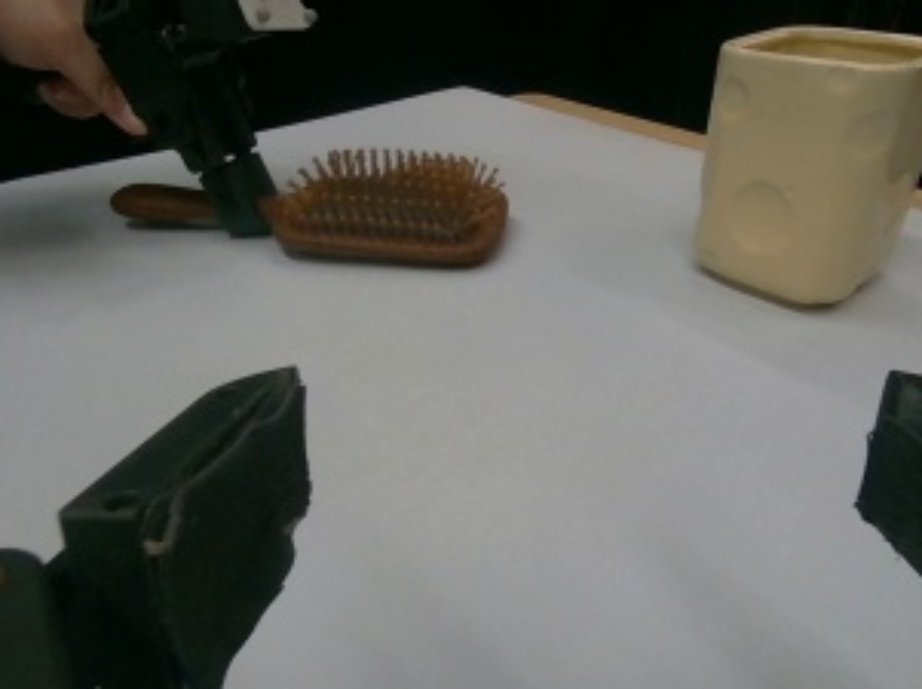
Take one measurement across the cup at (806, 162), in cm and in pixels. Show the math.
Real size ~ 9.4 cm
Endpoints: (707, 148), (917, 178)
Apparent size = sqrt((917 - 707)**2 + (178 - 148)**2) = 212 px
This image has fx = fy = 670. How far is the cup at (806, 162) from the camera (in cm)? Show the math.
Distance from the camera = focal length * real size / apparent size = 670 * 9.4 / 212 = 29.7 cm
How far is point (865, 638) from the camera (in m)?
0.178
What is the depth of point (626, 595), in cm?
19.1
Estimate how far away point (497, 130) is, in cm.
56.9
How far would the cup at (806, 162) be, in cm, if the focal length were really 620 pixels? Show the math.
Distance from the camera = focal length * real size / apparent size = 620 * 9.4 / 212 = 27.5 cm
